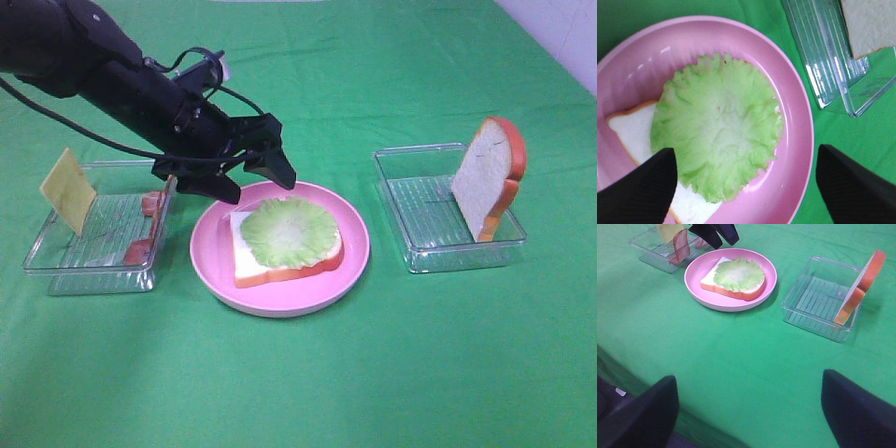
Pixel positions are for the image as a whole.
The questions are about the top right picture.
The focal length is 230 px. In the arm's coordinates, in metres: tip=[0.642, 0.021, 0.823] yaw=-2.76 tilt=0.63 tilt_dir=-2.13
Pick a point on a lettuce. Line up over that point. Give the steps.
Lettuce: pixel (715, 144)
Where the gripper would land: (700, 142)
Gap right in the picture ≈ 0.014 m
Gap up in the picture ≈ -0.003 m
Picture right, in the arm's axes = (cos(yaw), sin(yaw)) = (cos(-2.76), sin(-2.76)) = (-0.928, -0.372)
Picture up, in the arm's axes = (-sin(yaw), cos(yaw)) = (0.372, -0.928)
Move = gap right * picture right + gap up * picture up = 0.014 * (-0.928, -0.372) + (-0.003) * (0.372, -0.928) = (-0.014, -0.002) m
Target = tip + move = (0.642, 0.021) + (-0.014, -0.002) = (0.628, 0.019) m
Distance to move = sqrt((-0.014)^2 + (-0.002)^2) = 0.014 m
Lined up to begin with (within 0.02 m)? 0.014 < 0.02, so yes
